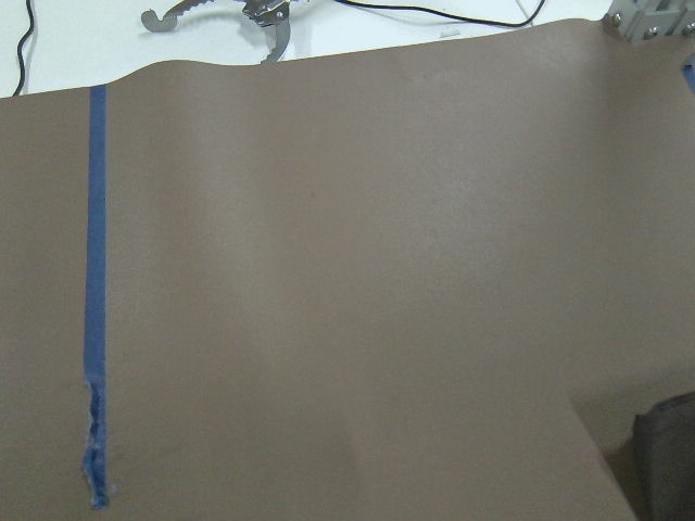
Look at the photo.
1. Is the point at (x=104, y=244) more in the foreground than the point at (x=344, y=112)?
yes
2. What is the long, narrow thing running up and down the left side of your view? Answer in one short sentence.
It is a strip of blue tape.
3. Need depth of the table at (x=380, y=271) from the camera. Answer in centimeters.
27.1cm
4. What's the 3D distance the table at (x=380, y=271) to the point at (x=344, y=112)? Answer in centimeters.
11.9cm
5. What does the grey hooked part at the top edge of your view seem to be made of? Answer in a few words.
Grey metal or hard plastic
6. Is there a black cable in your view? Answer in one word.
Yes
